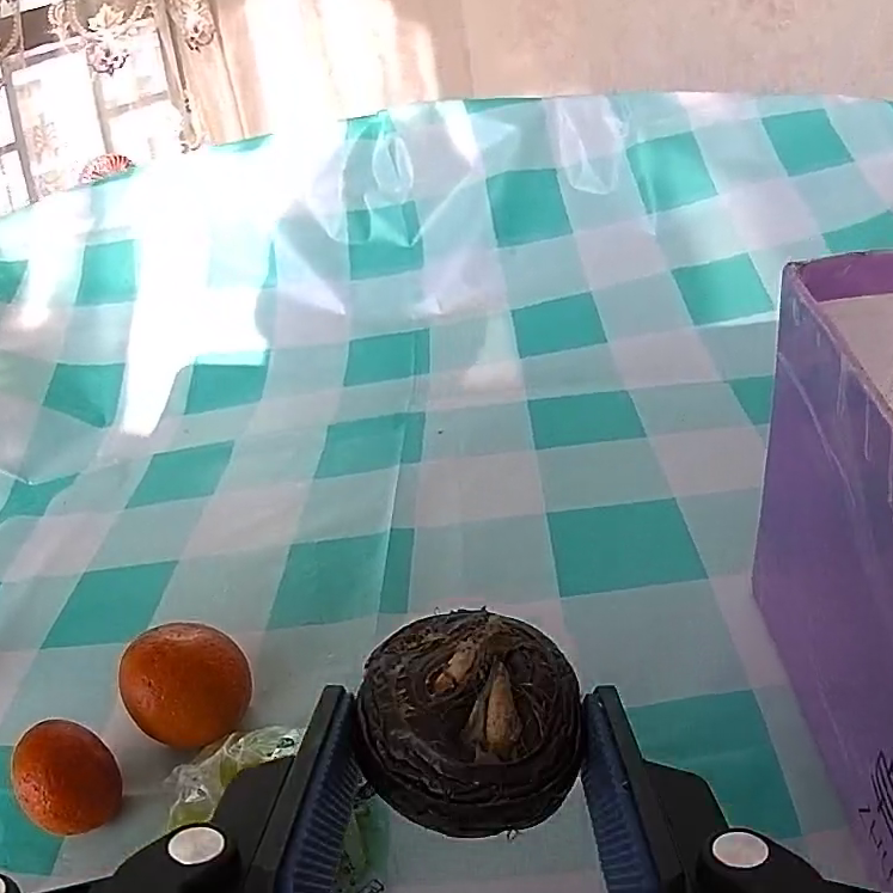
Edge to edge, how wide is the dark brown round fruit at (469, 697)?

Probably around 1.3 inches.

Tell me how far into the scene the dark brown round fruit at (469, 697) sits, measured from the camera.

4.3 inches, roughly.

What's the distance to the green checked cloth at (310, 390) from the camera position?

Roughly 18.3 inches.

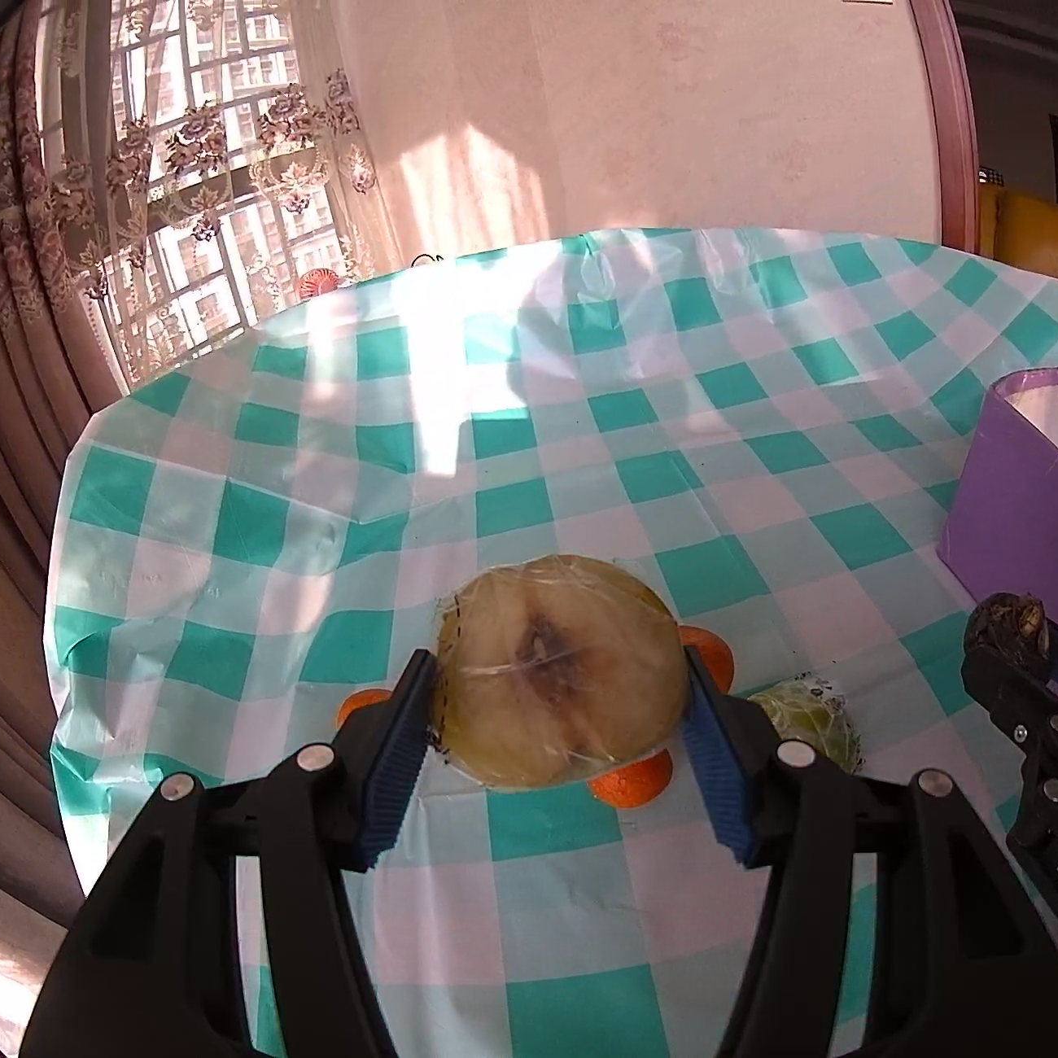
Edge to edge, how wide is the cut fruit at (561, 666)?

Probably around 2.2 inches.

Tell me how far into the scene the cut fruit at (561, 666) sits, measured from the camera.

4.3 inches, roughly.

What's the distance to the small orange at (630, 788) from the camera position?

Roughly 7.0 inches.

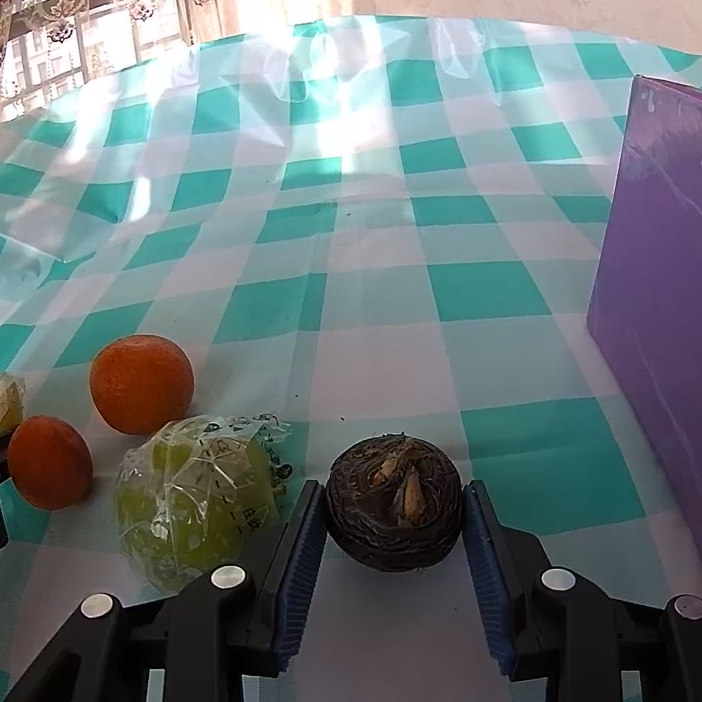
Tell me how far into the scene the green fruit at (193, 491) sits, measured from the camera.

4.2 inches, roughly.

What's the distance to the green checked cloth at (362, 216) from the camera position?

Roughly 12.1 inches.

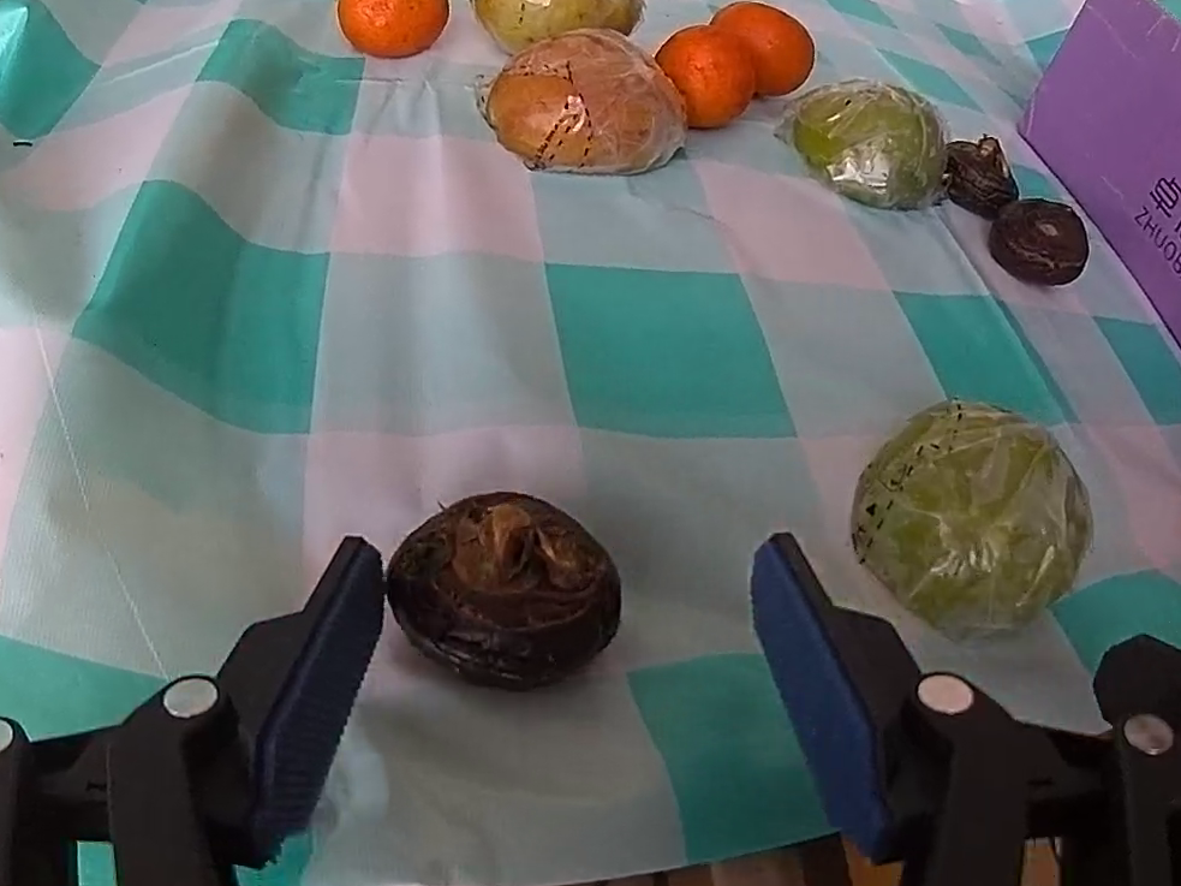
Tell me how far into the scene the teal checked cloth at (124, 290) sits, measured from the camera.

5.2 inches, roughly.

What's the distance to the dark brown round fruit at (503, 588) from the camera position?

Roughly 4.5 inches.

